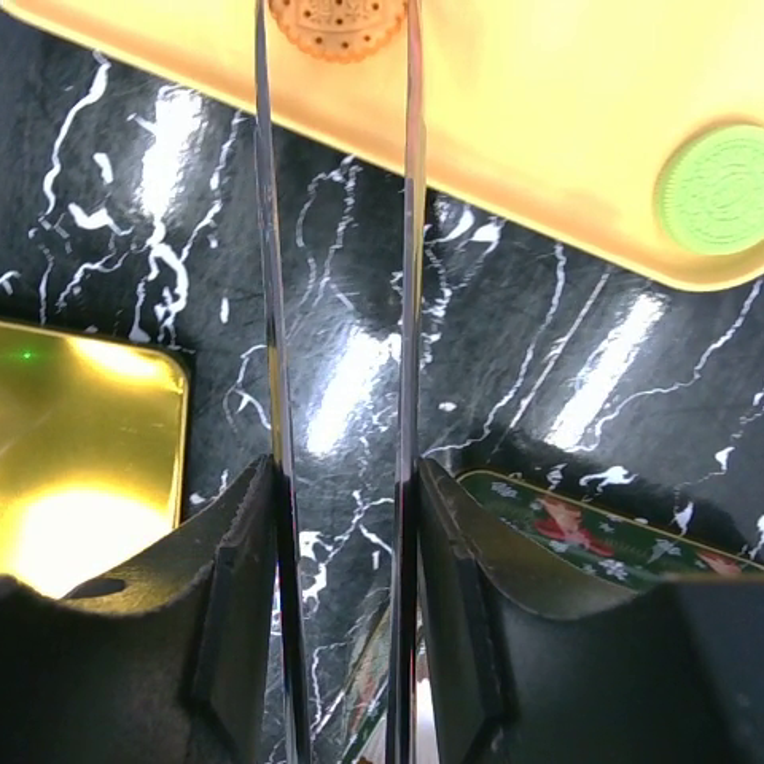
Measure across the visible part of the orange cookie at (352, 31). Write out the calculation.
True size ≈ 3.7 cm
Endpoints: (282, 31), (397, 31)
Apparent size = 397 - 282 = 115 px
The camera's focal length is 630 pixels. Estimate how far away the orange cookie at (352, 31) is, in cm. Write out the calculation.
Depth = focal length × true size / apparent size = 630 × 3.7 / 115 = 20.3 cm
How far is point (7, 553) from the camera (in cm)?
31.1
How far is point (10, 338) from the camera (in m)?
0.26
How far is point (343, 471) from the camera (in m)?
0.28
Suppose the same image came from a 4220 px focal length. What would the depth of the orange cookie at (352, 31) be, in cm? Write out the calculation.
Depth = focal length × true size / apparent size = 4220 × 3.7 / 115 = 135.8 cm
